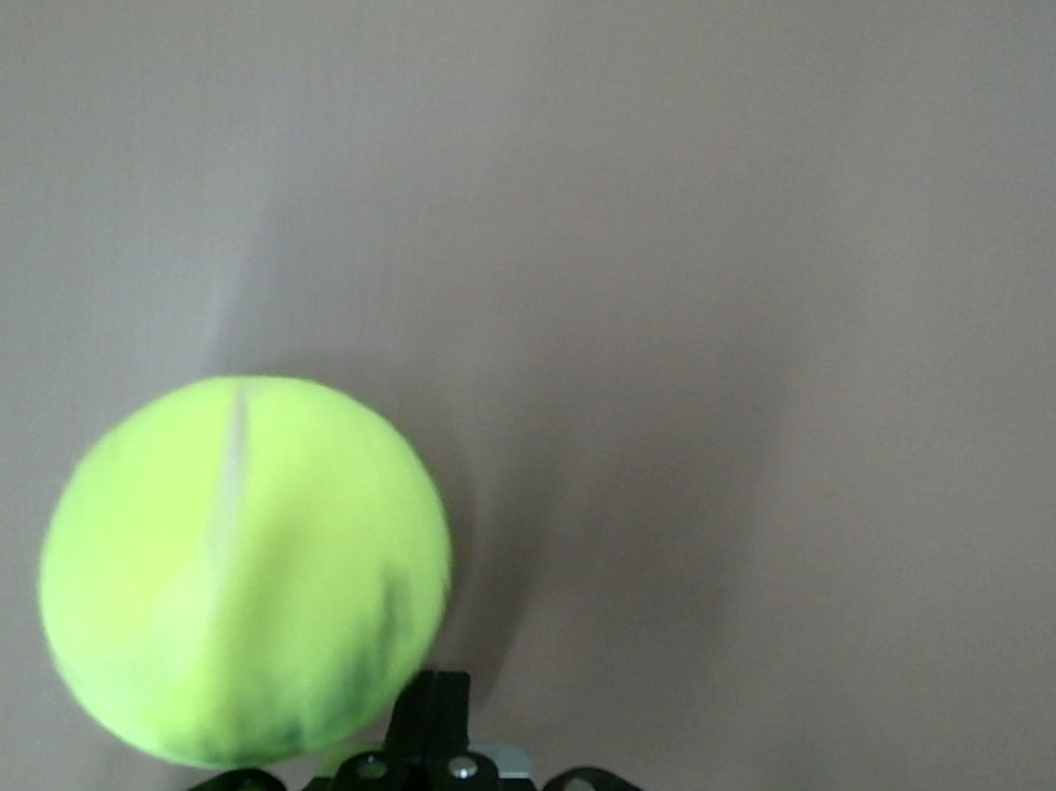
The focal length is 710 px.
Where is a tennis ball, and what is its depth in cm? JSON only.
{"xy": [243, 569], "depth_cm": 11.1}
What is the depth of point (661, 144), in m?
0.157
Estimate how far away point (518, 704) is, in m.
0.161
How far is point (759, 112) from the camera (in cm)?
16.0
